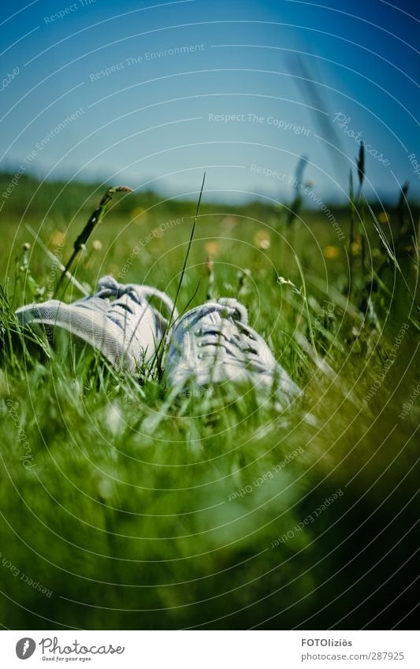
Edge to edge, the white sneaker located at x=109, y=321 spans 9 cm.
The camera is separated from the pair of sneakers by 125 cm.
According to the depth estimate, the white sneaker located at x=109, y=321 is 117 cm from the camera.
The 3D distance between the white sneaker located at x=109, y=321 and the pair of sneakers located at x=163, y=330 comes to 10 cm.
